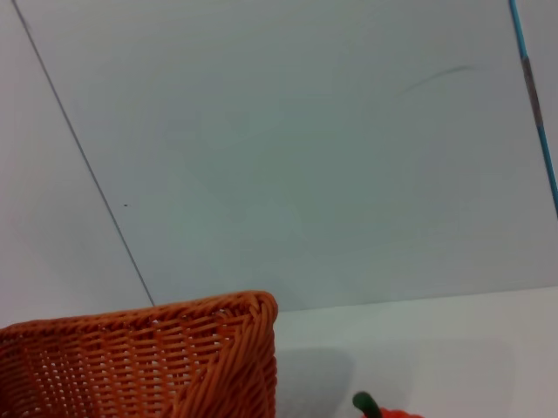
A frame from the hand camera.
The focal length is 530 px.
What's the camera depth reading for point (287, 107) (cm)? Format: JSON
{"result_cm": 49.4}

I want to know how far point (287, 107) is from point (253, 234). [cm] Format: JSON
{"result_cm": 15.5}

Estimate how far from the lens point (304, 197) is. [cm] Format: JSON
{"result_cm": 53.5}

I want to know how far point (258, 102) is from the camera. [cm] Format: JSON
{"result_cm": 50.2}

